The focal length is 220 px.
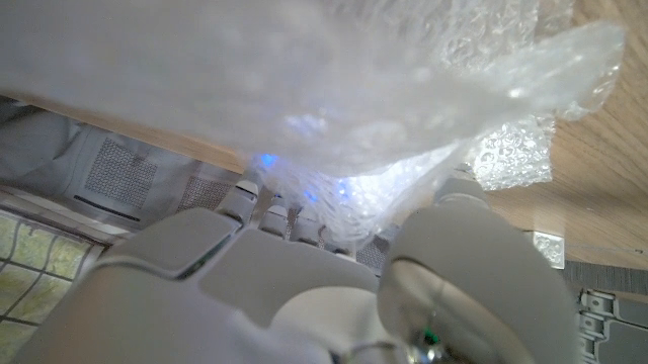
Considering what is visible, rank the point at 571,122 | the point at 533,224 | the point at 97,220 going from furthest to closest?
the point at 97,220, the point at 533,224, the point at 571,122

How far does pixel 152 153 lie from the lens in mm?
525

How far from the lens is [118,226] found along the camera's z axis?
0.479 meters

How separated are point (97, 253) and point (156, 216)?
0.110 meters

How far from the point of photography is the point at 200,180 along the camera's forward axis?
55.0cm

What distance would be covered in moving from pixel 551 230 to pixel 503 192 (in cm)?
19.7

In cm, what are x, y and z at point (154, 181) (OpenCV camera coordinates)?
(-40.3, -1.9, 52.2)

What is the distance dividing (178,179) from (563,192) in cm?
67.9

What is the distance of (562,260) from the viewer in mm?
404

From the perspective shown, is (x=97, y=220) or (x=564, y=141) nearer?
(x=564, y=141)

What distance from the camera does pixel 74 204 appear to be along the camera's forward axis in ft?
1.506

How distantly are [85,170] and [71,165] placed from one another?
2.3cm

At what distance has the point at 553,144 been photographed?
0.564 feet

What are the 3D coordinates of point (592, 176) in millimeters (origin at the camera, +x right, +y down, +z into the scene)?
(236, -11, 200)

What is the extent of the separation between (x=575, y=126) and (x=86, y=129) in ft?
2.483

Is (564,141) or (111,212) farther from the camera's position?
(111,212)

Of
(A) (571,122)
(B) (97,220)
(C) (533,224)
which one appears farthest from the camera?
(B) (97,220)

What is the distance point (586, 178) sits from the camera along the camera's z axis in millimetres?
206

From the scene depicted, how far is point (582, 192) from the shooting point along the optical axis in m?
0.233

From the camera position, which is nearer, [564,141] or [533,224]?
[564,141]

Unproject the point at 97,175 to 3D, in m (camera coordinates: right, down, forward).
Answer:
(-0.492, -0.029, 0.480)

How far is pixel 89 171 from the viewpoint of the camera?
18.66 inches

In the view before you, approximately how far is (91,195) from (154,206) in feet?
0.371
